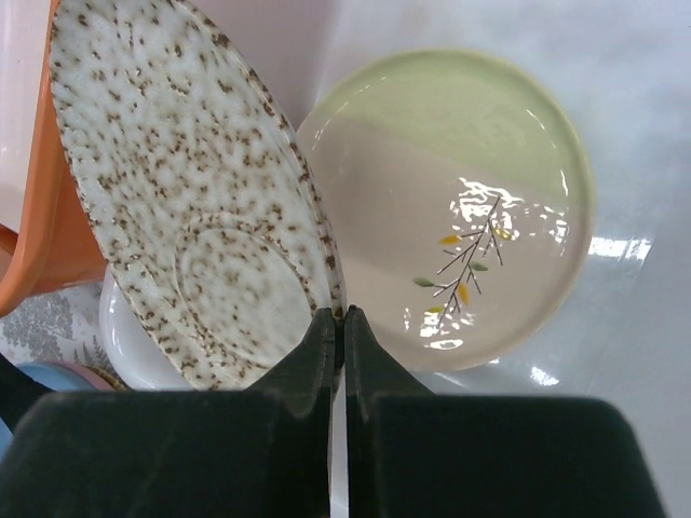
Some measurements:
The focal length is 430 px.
The point at column 503, row 346 appears at a camera distance of 26.6 cm.
Between the point at column 503, row 346 and the point at column 100, row 262, the distance is 25.9 cm.
Between the point at column 121, row 439 and the point at column 198, row 275, the one lying at greater depth is the point at column 198, row 275.
The camera is separated from the point at column 179, row 223 by 16.6 cm.
As the crow flies, the point at column 179, row 223 to the point at column 409, row 246 is 16.1 cm.
The segment joining the point at column 512, row 205 and the point at column 121, row 439 has a length of 26.6 cm.
